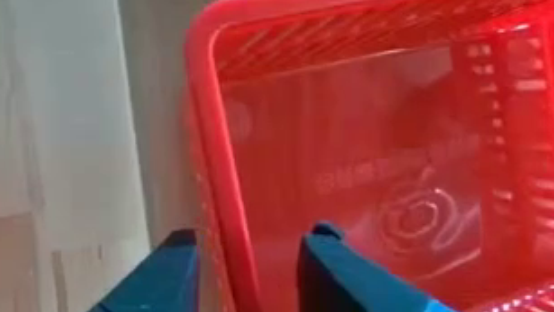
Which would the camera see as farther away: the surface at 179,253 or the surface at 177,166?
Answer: surface at 177,166
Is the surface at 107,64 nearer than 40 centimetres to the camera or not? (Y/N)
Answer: Y
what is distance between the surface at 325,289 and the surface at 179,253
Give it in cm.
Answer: 2.3
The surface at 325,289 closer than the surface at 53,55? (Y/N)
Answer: Y
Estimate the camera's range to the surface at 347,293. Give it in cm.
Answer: 8.2
